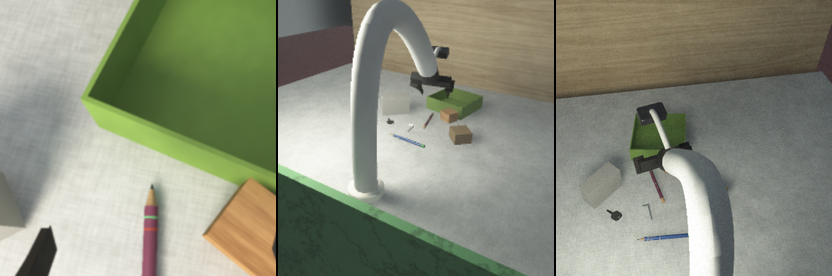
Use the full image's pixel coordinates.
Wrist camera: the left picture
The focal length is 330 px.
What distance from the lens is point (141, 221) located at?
0.757 ft

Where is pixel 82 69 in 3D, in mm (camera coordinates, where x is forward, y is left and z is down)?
(273, 44, -55)

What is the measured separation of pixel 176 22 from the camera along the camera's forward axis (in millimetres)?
274

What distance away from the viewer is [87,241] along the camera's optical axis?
231 millimetres

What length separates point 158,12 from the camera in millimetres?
272

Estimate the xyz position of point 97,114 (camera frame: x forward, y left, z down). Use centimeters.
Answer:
(22.5, 2.7, -1.5)

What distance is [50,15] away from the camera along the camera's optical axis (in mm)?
291

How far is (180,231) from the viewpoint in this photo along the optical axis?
8.89 inches

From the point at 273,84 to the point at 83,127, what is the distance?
0.151m

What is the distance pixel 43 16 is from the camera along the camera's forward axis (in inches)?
11.49

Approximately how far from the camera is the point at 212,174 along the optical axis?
23.3 cm
